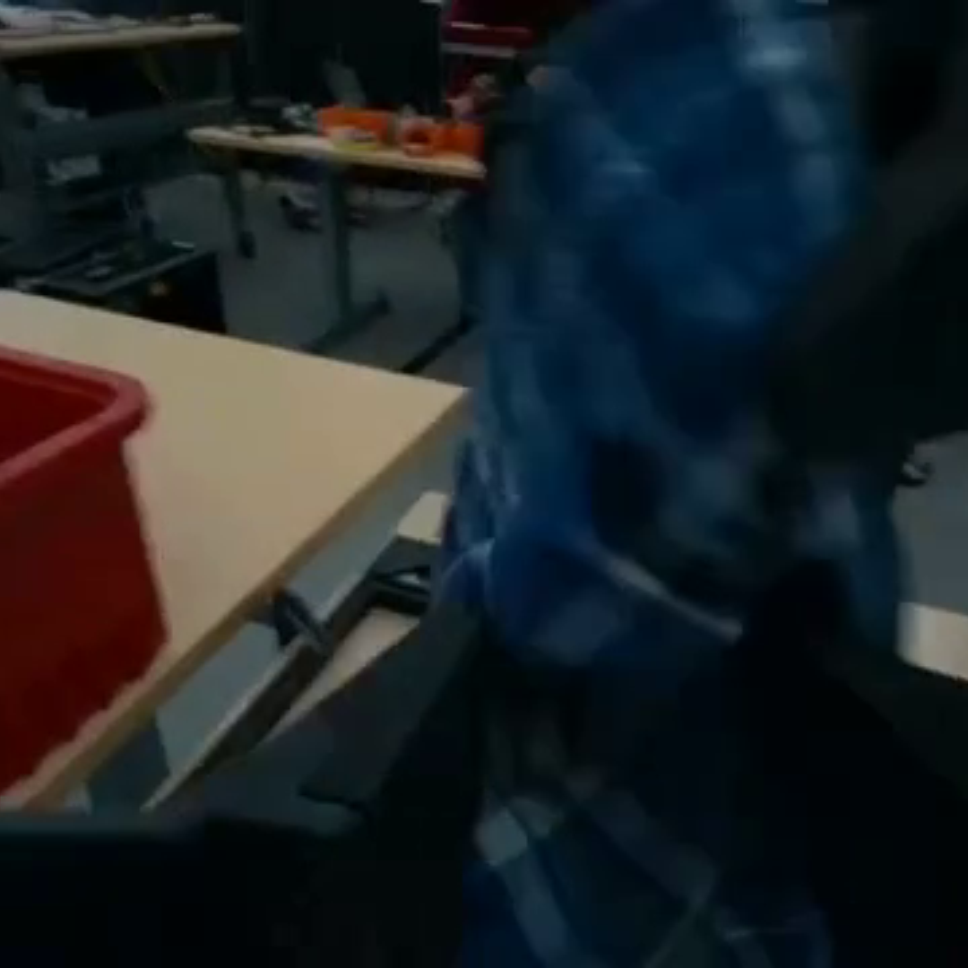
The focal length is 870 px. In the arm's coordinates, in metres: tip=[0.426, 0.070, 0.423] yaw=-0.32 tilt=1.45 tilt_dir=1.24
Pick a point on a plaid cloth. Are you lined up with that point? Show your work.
Plaid cloth: pixel (657, 458)
Going straight down, the gripper lands at: (636, 644)
Error right in the picture: about -0.001 m
Error up in the picture: about -0.003 m
Picture right, in the arm's axes = (cos(yaw), sin(yaw)) = (cos(-0.32), sin(-0.32)) = (0.949, -0.315)
Picture up, in the arm's axes = (-sin(yaw), cos(yaw)) = (0.315, 0.949)
Move = error right * picture right + error up * picture up = -0.001 * (0.949, -0.315) + (-0.003) * (0.315, 0.949) = (-0.002, -0.003) m
New position = tip + move = (0.426, 0.070) + (-0.002, -0.003) = (0.424, 0.067) m
Length of the move = sqrt((-0.002)^2 + (-0.003)^2) = 0.004 m
Lined up (within 0.02 m)? 0.004 < 0.02, so yes
